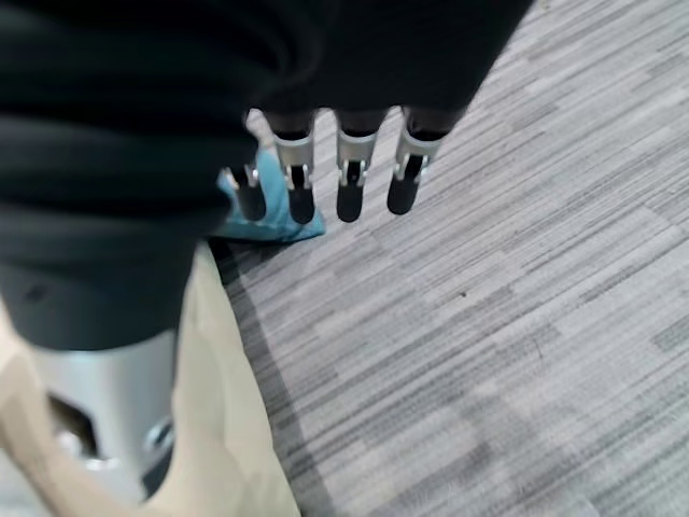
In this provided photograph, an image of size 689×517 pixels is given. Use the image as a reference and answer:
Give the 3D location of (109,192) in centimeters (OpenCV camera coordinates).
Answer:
(-3.4, -1.3, 5.3)

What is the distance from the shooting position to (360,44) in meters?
0.067

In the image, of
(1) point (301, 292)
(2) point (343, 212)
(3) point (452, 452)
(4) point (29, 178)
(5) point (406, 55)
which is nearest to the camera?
(4) point (29, 178)

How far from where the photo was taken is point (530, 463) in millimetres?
524

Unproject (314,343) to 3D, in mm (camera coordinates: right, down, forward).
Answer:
(-30, 150, 749)

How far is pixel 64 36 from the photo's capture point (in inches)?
1.61

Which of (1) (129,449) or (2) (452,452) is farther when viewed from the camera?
(2) (452,452)

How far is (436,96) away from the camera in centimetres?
8.3

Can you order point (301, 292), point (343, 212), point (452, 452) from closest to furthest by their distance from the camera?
point (343, 212) → point (452, 452) → point (301, 292)

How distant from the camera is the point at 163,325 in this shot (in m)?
0.083

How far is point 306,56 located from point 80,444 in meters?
0.108

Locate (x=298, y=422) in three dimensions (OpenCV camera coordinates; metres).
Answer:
(-0.058, 0.292, 0.673)

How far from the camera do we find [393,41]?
0.067 m

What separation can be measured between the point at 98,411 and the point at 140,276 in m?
0.044

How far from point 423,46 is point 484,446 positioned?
0.631m

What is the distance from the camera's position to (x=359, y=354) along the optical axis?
0.702m

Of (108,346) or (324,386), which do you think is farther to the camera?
(324,386)

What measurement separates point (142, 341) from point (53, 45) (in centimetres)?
6.1

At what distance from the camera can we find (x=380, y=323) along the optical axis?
720 millimetres

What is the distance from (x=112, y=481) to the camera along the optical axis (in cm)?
9.8

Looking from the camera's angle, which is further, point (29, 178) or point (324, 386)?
point (324, 386)

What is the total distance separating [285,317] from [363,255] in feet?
0.776

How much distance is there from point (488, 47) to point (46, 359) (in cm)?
11.8
